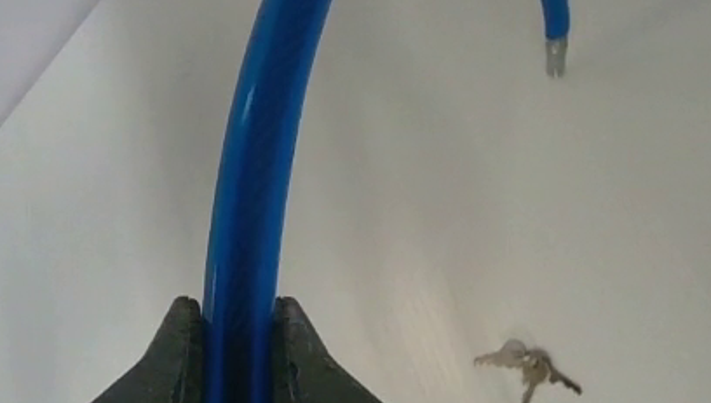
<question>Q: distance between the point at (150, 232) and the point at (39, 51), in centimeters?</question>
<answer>approx. 30.6 centimeters</answer>
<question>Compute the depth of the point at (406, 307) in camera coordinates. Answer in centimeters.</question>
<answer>approx. 47.2 centimeters</answer>
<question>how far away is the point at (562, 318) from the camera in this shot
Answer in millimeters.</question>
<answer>approx. 411 millimeters</answer>
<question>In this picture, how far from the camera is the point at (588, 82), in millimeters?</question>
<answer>approx. 424 millimeters</answer>
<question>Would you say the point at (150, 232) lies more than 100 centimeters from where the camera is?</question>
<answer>no</answer>
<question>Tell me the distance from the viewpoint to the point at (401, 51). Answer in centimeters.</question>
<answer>approx. 50.8 centimeters</answer>
